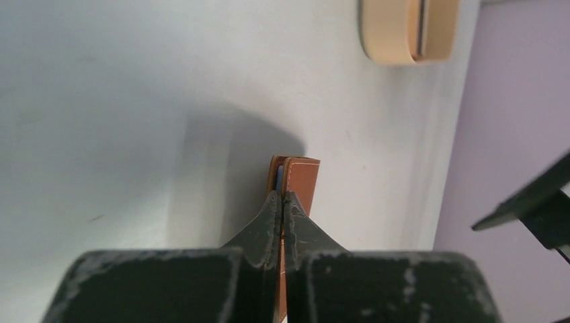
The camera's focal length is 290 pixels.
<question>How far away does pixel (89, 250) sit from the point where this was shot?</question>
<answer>About 11.9 centimeters.</answer>
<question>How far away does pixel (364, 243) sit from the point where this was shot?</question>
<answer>About 35.6 centimeters.</answer>
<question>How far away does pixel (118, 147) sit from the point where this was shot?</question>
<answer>About 11.9 centimeters.</answer>
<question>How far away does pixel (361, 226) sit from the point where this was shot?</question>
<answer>About 33.9 centimeters.</answer>
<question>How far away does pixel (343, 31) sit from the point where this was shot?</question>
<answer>About 24.0 centimeters.</answer>
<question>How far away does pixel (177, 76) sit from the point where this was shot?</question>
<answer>About 13.4 centimeters.</answer>
